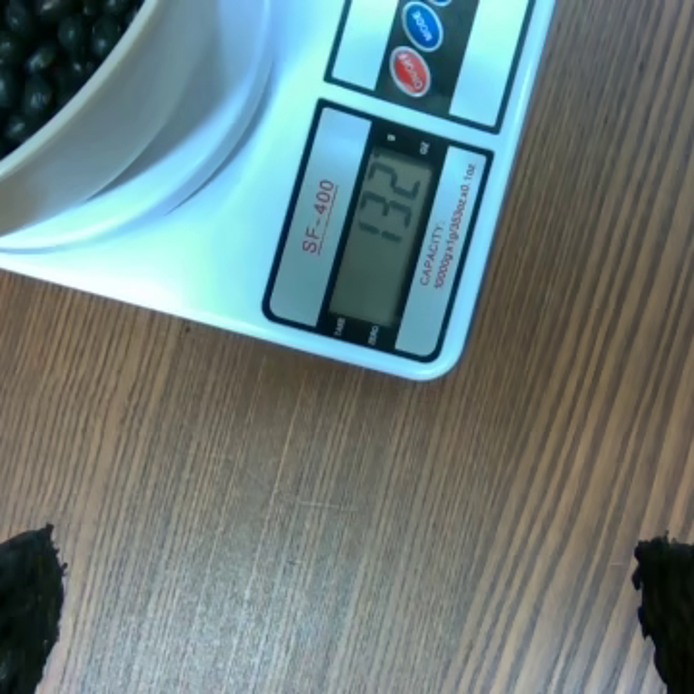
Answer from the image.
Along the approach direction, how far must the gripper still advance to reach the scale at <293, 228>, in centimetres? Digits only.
11.2
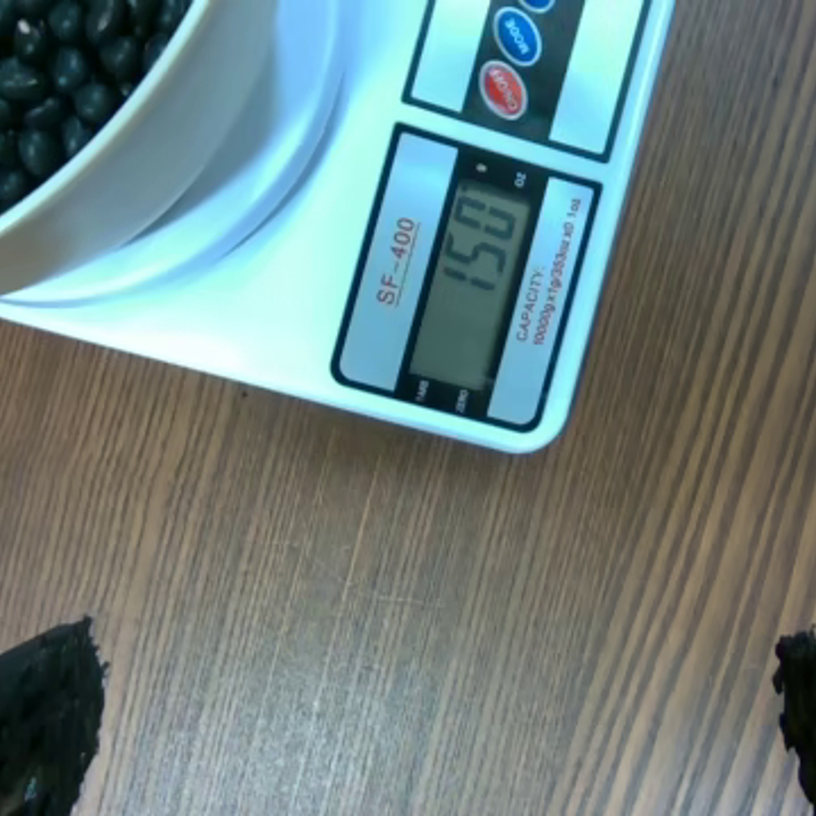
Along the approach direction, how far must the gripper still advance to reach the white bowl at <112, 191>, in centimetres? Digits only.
4.8
